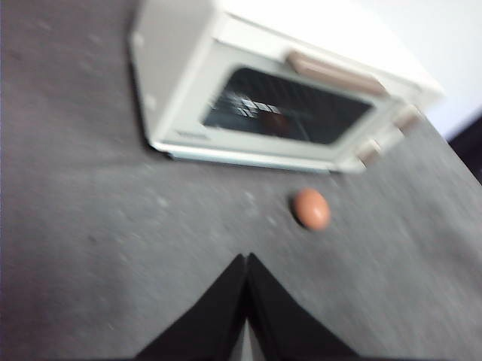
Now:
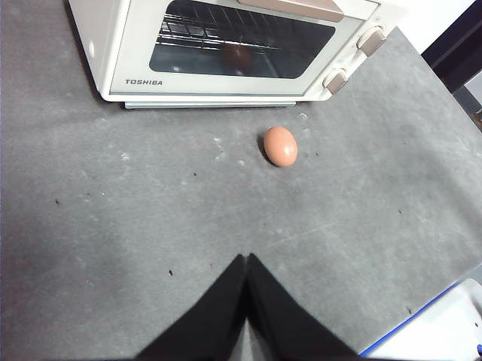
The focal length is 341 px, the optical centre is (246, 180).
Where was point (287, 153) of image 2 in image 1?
[316, 214]
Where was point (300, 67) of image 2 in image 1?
[334, 134]
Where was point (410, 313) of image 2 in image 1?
out of view
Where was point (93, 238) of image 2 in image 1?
[122, 278]
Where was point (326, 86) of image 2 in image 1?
[357, 155]
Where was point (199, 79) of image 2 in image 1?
[240, 137]
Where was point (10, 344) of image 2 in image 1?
out of view
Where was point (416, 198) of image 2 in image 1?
[447, 279]
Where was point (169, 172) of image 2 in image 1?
[201, 222]
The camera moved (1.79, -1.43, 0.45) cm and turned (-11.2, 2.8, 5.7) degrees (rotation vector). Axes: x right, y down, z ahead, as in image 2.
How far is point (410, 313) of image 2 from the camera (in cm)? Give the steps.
Same point in image 1: out of view, so can't triangulate
Depth ~ 45.3 cm
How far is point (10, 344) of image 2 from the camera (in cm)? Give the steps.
Same point in image 1: out of view, so can't triangulate
Depth ~ 25.1 cm
